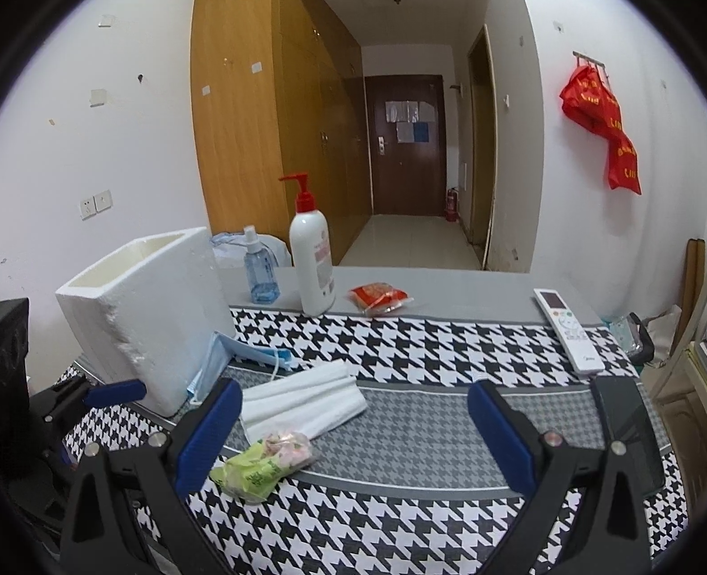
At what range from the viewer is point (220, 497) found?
0.528 feet

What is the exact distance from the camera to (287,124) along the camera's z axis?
50.86 inches

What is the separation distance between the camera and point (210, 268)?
0.309 metres

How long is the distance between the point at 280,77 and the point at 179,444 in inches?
63.86

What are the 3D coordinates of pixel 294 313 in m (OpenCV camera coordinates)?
(-0.089, 0.039, 0.407)

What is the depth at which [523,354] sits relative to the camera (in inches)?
11.22

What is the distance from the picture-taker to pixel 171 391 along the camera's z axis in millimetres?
235

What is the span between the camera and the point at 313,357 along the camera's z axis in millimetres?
320

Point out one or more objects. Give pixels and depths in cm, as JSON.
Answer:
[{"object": "desk", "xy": [444, 346], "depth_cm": 31.6}]

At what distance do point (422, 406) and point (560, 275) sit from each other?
1326 millimetres

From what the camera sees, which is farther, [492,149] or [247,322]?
[492,149]

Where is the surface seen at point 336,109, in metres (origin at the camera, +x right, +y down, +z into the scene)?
(-0.149, -1.563, 2.045)

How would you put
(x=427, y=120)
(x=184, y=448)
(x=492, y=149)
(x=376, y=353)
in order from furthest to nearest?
(x=427, y=120) → (x=492, y=149) → (x=376, y=353) → (x=184, y=448)

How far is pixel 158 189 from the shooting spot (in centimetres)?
111.5

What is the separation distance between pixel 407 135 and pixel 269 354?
12.126ft

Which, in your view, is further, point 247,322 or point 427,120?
point 427,120

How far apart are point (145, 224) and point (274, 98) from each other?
913 millimetres

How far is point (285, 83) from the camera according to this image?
3.860 ft
